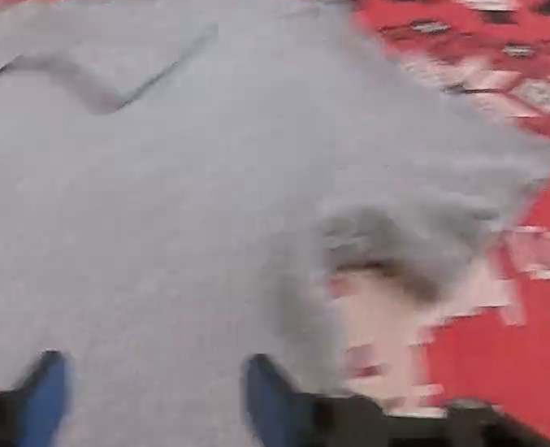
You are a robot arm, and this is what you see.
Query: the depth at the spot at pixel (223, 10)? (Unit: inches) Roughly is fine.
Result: Somewhere near 16 in.
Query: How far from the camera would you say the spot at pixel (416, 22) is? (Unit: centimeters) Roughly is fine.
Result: I'd say 41 cm.
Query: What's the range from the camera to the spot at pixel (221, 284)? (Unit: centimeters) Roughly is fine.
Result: The camera is 26 cm from the spot at pixel (221, 284).
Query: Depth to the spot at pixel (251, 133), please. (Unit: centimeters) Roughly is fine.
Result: It's 32 cm away.
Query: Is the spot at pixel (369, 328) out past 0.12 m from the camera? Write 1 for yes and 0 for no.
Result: 1
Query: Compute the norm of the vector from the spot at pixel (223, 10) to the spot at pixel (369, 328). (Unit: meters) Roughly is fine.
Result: It's about 0.25 m.
